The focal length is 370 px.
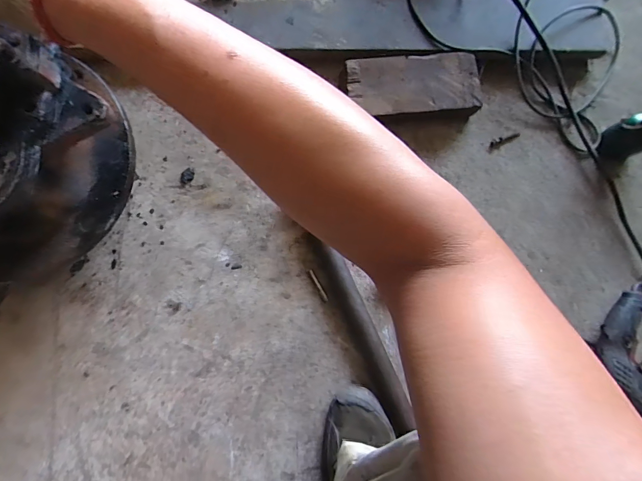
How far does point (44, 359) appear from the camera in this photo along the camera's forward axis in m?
0.528

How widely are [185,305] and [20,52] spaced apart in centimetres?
35.2

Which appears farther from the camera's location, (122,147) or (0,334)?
(0,334)

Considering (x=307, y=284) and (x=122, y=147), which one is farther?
(x=307, y=284)

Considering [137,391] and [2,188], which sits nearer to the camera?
[2,188]

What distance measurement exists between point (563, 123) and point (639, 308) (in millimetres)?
328

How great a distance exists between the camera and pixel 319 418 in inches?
21.58

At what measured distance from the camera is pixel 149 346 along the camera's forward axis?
0.544m

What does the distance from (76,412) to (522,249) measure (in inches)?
28.31

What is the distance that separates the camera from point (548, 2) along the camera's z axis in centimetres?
62.5

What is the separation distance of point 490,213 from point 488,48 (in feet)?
0.888

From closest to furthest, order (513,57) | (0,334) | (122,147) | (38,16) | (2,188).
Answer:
(38,16) → (2,188) → (122,147) → (0,334) → (513,57)

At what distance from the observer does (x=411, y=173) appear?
0.197m

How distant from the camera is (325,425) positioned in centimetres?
54.1

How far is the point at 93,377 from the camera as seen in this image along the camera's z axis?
1.738 ft

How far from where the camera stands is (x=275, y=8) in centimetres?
59.1

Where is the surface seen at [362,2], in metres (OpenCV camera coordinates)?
(0.067, -0.391, 0.604)

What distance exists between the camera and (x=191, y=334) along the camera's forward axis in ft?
1.805

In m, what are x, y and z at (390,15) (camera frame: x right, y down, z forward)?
(0.114, -0.371, 0.605)

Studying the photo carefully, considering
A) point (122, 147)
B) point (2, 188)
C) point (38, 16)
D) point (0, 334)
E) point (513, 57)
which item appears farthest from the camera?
point (513, 57)

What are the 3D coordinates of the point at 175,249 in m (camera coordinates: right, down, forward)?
(-0.221, 0.014, 0.565)

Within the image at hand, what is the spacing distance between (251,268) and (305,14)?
414 mm

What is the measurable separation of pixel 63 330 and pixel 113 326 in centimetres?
6.7
